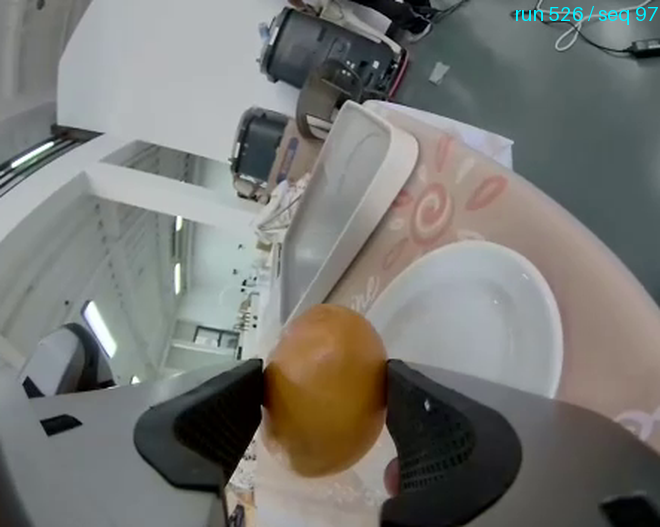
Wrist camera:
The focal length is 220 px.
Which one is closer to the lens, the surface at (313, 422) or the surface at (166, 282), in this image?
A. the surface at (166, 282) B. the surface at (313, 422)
B. the surface at (313, 422)
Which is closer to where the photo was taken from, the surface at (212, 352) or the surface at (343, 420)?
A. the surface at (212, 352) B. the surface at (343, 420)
B. the surface at (343, 420)
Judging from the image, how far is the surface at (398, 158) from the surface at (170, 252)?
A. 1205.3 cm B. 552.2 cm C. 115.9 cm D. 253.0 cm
B. 552.2 cm
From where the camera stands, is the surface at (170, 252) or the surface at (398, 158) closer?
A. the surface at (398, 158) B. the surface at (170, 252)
A. the surface at (398, 158)
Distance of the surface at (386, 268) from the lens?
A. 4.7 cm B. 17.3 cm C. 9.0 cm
B. 17.3 cm
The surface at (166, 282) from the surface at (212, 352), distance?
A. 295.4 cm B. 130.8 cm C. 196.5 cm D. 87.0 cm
C. 196.5 cm
